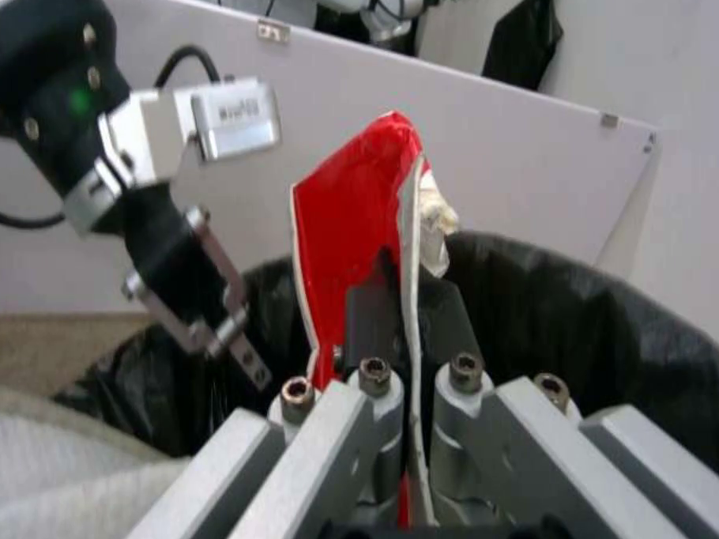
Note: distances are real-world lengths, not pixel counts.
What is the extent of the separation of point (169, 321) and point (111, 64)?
0.09m

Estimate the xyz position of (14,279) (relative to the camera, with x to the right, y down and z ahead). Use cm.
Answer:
(-55.6, 1.2, 62.2)

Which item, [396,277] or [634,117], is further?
[634,117]

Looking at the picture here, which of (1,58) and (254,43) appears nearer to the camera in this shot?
(1,58)

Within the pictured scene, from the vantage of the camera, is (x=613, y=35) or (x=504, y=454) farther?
(x=613, y=35)

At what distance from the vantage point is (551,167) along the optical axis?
0.88 m

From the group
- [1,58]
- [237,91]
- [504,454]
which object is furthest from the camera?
[237,91]

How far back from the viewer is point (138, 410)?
0.638 feet

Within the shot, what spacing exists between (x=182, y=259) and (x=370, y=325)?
0.12 m

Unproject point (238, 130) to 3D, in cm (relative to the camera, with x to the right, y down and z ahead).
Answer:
(-6.6, -5.7, 21.2)

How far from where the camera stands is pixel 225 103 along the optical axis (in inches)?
8.13

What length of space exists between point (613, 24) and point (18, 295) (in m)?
1.47

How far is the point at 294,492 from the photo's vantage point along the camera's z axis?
0.06m

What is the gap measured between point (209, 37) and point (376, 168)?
525 mm

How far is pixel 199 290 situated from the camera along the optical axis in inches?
7.67

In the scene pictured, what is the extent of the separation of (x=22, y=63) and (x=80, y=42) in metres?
0.02

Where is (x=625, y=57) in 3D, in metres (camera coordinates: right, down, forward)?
(0.732, -0.438, 1.062)

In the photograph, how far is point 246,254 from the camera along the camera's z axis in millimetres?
717

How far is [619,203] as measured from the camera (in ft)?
3.31

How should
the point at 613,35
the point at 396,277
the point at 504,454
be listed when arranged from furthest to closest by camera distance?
the point at 613,35 → the point at 396,277 → the point at 504,454

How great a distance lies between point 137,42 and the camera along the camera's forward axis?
53.8 cm

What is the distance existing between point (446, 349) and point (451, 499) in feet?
0.09

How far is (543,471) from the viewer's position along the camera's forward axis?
6.5cm
